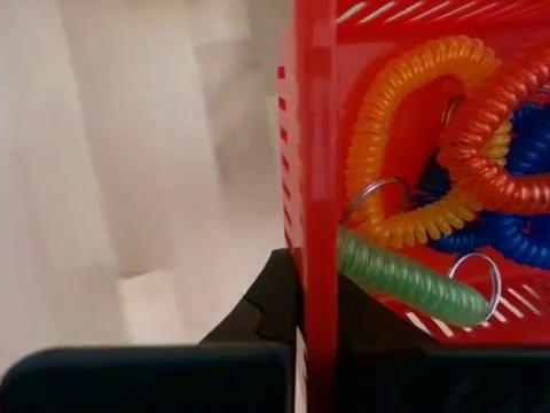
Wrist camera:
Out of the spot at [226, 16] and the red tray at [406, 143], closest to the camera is the red tray at [406, 143].
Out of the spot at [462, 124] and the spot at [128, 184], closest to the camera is the spot at [462, 124].
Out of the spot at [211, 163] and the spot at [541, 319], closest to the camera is the spot at [541, 319].
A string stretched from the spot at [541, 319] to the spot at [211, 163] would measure 232 mm.
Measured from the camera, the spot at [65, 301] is 281 mm away.
